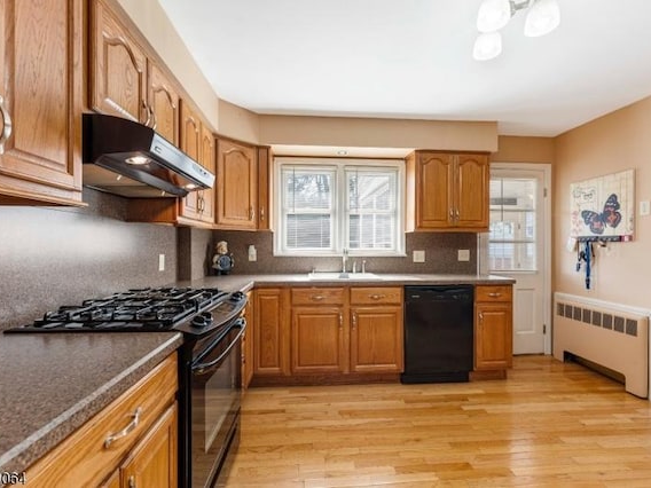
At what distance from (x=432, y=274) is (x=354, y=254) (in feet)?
2.67

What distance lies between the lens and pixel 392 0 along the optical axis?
1789 mm

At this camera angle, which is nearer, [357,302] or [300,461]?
[300,461]

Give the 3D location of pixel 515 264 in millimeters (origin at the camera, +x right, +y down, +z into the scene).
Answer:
(2052, 217, 3930)

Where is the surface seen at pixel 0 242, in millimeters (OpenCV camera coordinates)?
(-1133, -6, 1299)

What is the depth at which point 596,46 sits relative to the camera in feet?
7.12

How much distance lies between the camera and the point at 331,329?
3.12 meters

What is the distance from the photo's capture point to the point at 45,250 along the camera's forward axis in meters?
1.51

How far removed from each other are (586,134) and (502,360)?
234 centimetres

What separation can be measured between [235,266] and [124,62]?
2316 mm

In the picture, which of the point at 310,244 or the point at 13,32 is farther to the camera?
the point at 310,244

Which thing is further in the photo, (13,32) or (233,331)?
(233,331)

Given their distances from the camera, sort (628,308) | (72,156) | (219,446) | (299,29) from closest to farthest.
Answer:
(72,156) → (219,446) → (299,29) → (628,308)

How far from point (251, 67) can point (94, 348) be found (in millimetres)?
2061

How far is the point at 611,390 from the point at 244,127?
3831 millimetres

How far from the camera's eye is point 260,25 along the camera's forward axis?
2.03 meters

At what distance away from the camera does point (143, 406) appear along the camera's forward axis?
105 cm

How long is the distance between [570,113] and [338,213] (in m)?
2.32

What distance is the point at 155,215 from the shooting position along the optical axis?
2.24 m

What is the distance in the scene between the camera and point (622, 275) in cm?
310

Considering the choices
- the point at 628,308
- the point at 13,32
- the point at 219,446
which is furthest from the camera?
the point at 628,308

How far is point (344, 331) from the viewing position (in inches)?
123

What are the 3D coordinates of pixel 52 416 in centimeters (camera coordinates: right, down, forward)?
(-51, 32, 69)
